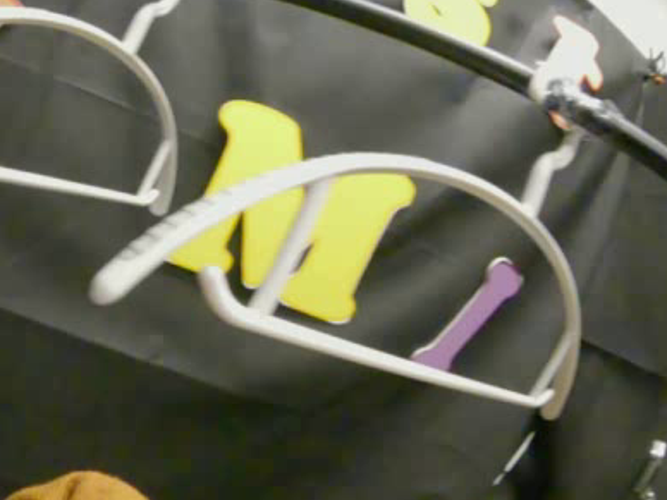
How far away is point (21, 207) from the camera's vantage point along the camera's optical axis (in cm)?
61.1

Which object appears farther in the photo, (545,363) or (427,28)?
(545,363)

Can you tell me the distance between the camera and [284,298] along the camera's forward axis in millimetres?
804

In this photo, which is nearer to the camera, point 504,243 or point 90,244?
point 90,244

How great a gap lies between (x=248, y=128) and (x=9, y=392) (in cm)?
53.5

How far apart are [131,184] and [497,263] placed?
0.61 metres

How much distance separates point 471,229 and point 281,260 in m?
0.76

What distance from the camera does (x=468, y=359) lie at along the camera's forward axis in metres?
0.94

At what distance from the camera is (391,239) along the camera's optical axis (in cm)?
85.5

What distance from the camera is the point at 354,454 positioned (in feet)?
2.87

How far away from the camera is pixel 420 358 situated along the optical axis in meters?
0.90

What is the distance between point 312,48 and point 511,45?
38.6 centimetres

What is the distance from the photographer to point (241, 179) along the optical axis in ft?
2.46

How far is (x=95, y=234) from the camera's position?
2.164 ft

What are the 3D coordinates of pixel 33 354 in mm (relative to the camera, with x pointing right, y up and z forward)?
(-388, -162, 644)

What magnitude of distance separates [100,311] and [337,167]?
1.930 ft

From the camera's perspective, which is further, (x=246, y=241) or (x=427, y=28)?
(x=246, y=241)

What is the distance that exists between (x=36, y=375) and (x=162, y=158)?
0.45 meters

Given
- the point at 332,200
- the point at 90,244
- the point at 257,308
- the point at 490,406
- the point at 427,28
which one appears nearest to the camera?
the point at 257,308

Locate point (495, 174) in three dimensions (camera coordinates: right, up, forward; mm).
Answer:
(283, 136, 895)

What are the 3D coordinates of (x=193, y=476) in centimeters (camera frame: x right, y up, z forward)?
(-19.1, -40.0, 78.1)

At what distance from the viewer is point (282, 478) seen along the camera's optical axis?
2.757 feet

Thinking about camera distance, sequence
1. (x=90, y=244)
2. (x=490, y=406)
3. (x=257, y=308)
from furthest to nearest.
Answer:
(x=490, y=406)
(x=90, y=244)
(x=257, y=308)
